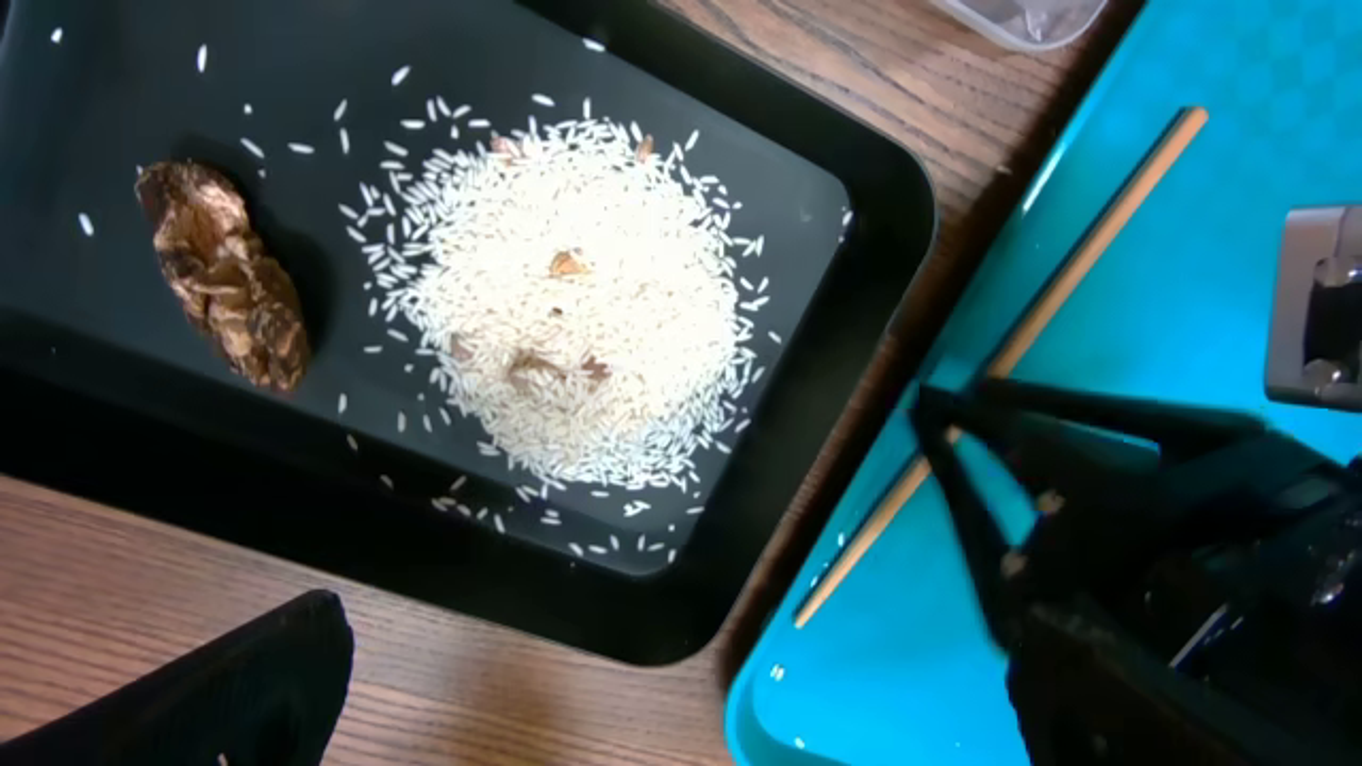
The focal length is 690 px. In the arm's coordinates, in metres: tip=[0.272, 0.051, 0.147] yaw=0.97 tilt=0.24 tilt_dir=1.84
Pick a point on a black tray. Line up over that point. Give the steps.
Black tray: at (139, 428)
Going straight down, the gripper lands at: (615, 367)
Error right in the picture ≈ -0.151 m
Error up in the picture ≈ -0.016 m
Picture right, in the arm's axes = (cos(yaw), sin(yaw)) = (cos(0.97), sin(0.97)) = (0.565, 0.825)
Picture up, in the arm's axes = (-sin(yaw), cos(yaw)) = (-0.825, 0.565)
Move = error right × picture right + error up × picture up = -0.151 × (0.565, 0.825) + (-0.016) × (-0.825, 0.565) = (-0.072, -0.134) m
New position = tip + move = (0.272, 0.051) + (-0.072, -0.134) = (0.200, -0.083) m
Length of the move = √((-0.072)² + (-0.134)²) = 0.152 m
Lined up before moving (within 0.02 m)? 0.152 ≥ 0.02, so no
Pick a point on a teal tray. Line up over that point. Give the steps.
Teal tray: at (867, 688)
Going straight down, the gripper lands at: (615, 367)
Error right in the picture ≈ 0.108 m
Error up in the picture ≈ -0.150 m
Picture right, in the arm's axes = (cos(yaw), sin(yaw)) = (cos(0.97), sin(0.97)) = (0.565, 0.825)
Picture up, in the arm's axes = (-sin(yaw), cos(yaw)) = (-0.825, 0.565)
Move = error right × picture right + error up × picture up = 0.108 × (0.565, 0.825) + (-0.150) × (-0.825, 0.565) = (0.185, 0.004) m
New position = tip + move = (0.272, 0.051) + (0.185, 0.004) = (0.457, 0.055) m
Length of the move = √(0.185² + 0.004²) = 0.185 m
Lined up before moving (within 0.02 m)? 0.185 ≥ 0.02, so no
